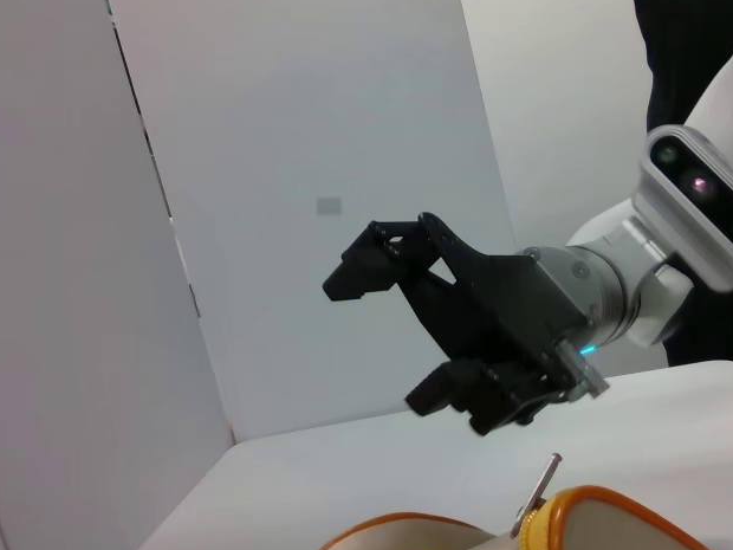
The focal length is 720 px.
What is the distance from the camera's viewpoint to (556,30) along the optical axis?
1.598 m

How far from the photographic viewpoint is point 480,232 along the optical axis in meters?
0.863

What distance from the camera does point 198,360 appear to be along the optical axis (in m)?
0.908

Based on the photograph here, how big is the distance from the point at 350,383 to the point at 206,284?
226 mm

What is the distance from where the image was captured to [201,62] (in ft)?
2.930

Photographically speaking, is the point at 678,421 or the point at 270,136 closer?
the point at 678,421

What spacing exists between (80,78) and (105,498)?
45.1cm

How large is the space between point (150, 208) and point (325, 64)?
0.902 ft

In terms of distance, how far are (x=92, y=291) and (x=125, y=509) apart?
0.214m

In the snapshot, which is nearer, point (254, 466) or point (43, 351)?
point (43, 351)

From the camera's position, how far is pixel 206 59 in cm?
89.2

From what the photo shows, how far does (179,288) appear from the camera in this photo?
0.903 m

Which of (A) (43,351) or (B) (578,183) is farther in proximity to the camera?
(B) (578,183)

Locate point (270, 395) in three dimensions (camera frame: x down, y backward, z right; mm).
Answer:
(158, -937, -126)

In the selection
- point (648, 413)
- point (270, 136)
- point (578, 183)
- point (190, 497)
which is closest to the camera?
point (648, 413)

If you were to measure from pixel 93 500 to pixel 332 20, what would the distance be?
1.910 feet

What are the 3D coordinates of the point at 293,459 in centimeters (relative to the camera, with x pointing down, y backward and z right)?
(21.3, -83.1, -8.4)

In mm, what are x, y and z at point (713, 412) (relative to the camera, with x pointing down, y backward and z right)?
(127, -675, 321)

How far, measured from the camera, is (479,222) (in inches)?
33.94

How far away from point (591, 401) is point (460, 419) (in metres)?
0.144

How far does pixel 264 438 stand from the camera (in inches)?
36.82

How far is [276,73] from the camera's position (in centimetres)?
87.9

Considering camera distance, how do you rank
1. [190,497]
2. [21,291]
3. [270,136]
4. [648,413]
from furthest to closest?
[270,136]
[190,497]
[648,413]
[21,291]
